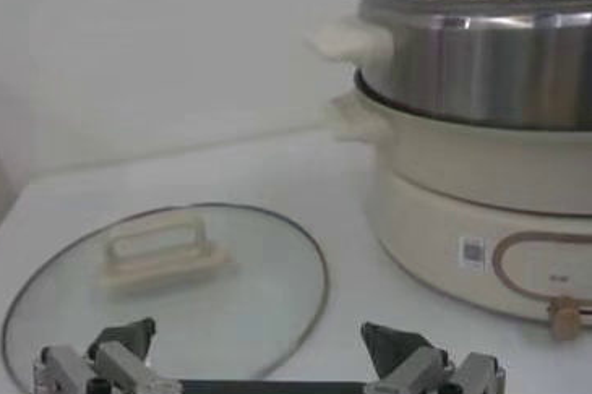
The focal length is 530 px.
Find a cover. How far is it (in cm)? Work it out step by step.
Position in the image: (167, 289)
Opposite edges: (11, 306), (328, 284)
Apparent span = sqrt((328 - 11)^2 + (306 - 284)^2) = 318 px
True span ≈ 28.1 cm
Distance = focal length * true span / apparent span = 530 * 28.1 / 318 = 46.8 cm
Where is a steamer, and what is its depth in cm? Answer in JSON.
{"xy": [561, 143], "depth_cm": 29.2}
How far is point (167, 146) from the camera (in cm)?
73.7
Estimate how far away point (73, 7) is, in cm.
64.8
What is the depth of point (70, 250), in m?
0.543
